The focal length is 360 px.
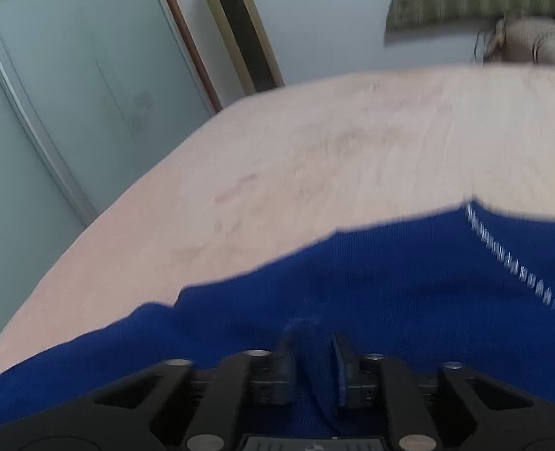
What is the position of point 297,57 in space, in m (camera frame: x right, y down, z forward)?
(0.061, -0.635, 1.258)

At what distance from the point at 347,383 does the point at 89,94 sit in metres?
1.045

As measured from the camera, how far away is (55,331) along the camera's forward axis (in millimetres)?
289

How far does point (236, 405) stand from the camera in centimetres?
6.8

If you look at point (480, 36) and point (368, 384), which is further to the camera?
point (480, 36)

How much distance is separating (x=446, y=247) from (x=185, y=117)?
1250mm

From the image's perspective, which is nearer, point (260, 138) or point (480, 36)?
point (260, 138)

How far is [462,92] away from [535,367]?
0.368 meters

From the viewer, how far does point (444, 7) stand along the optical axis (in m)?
0.952

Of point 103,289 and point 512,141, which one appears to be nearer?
point 512,141

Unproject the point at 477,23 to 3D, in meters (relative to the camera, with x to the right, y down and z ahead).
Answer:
(0.665, -0.724, 0.961)

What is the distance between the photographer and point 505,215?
0.203m

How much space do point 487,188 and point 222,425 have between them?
0.814 feet

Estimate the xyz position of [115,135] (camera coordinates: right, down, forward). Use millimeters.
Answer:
(-479, -269, 962)

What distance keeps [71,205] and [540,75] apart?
100.5cm

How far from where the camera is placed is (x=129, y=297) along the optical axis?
0.284m

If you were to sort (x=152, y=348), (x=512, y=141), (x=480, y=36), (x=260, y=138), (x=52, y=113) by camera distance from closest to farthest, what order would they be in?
(x=152, y=348), (x=512, y=141), (x=260, y=138), (x=52, y=113), (x=480, y=36)

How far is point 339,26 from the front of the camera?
1.138m

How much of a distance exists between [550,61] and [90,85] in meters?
1.180

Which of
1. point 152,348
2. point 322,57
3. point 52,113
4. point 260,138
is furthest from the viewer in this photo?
point 322,57

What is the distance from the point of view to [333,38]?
117.2 cm

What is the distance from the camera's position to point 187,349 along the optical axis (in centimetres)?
19.5

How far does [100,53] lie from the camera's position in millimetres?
903
